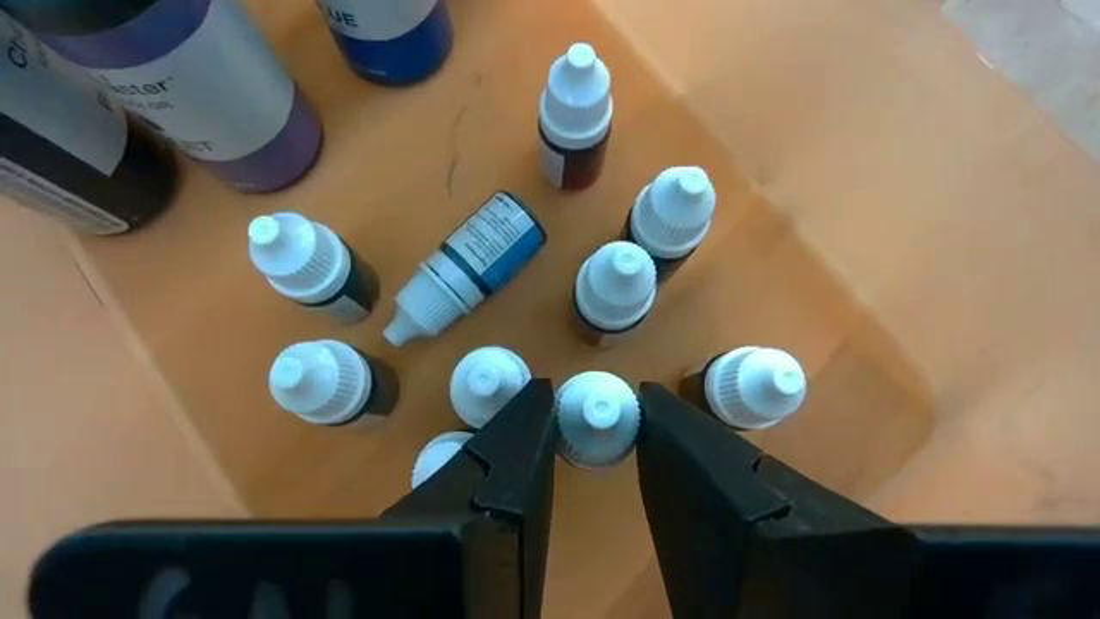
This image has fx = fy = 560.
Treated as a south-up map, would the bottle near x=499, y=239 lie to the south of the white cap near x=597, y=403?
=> yes
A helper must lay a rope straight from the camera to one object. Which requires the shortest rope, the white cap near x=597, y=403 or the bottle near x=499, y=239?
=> the white cap
